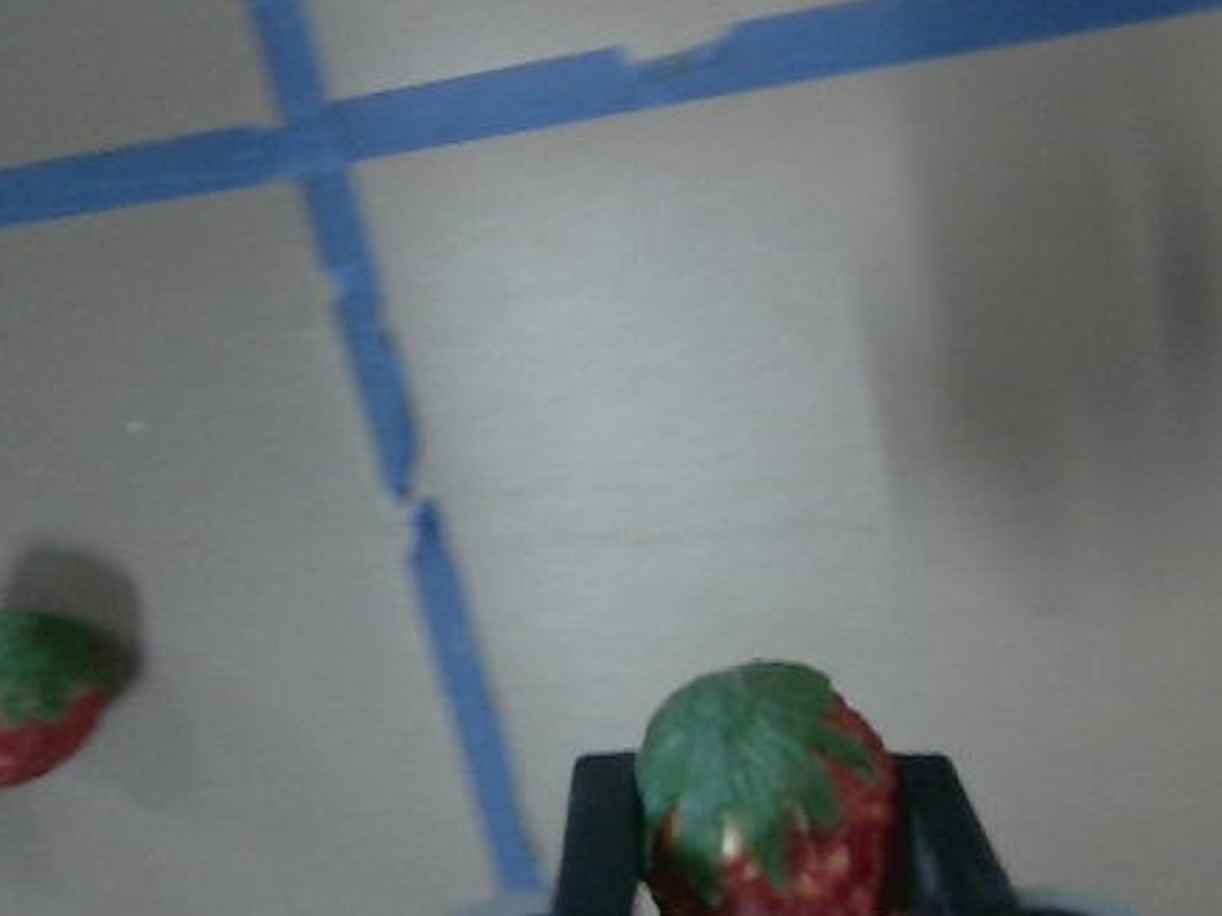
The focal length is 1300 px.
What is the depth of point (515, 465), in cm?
22.2
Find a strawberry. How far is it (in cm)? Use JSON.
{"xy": [762, 774], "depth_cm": 13.9}
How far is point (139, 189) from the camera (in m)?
0.222
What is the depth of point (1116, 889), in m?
0.220
